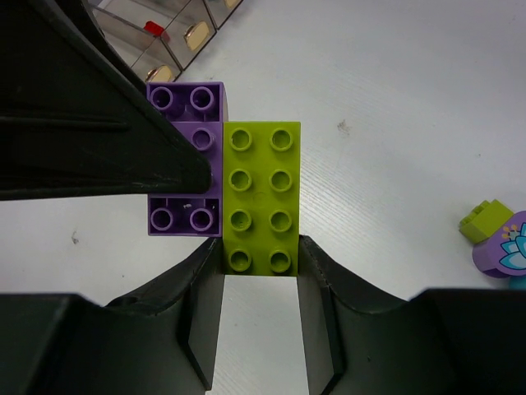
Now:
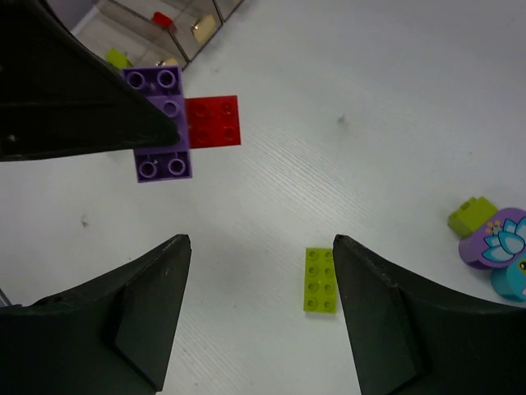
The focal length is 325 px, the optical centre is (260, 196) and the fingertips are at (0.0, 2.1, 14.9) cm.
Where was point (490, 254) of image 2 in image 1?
[508, 261]
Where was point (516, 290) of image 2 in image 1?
out of view
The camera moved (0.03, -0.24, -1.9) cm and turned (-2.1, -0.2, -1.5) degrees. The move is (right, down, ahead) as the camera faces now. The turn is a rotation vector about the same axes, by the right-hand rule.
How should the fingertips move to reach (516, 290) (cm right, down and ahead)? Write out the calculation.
Same point in image 1: out of view, so can't triangulate
Depth by eye ≈ 27.4 cm
Right of the camera ≈ 22.0 cm
Down from the camera ≈ 8.0 cm
From the fingertips = (right, down, depth) − fingertips = (22.0, 8.0, 27.4) − (0.0, 2.1, 14.9) = (22.0, 5.9, 12.5) cm
Between the fingers? no
